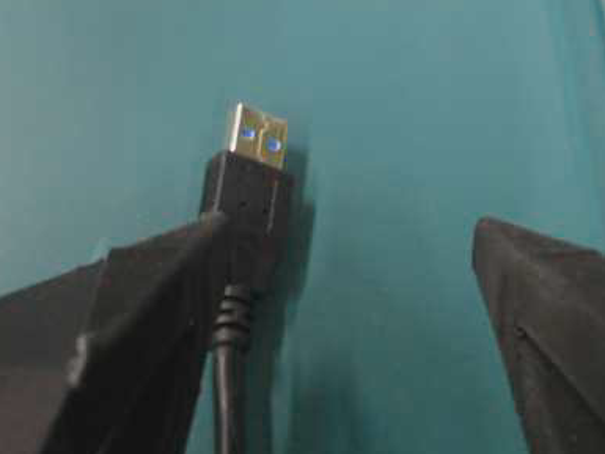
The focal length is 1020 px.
Question: Under 49 centimeters from the camera, point column 96, row 63? (Y/N)
Answer: Y.

Question: Camera-to-point column 456, row 162 range?
Answer: Approximately 20.8 centimeters.

Question: Depth estimate for point column 233, row 57, please.
Answer: Approximately 21.9 centimeters.

Question: 10 centimeters — is point column 310, row 297 closer than that to the camera? (Y/N)
Answer: N.

Question: camera to point column 426, row 118 distance pls
Answer: Approximately 21.3 centimeters.

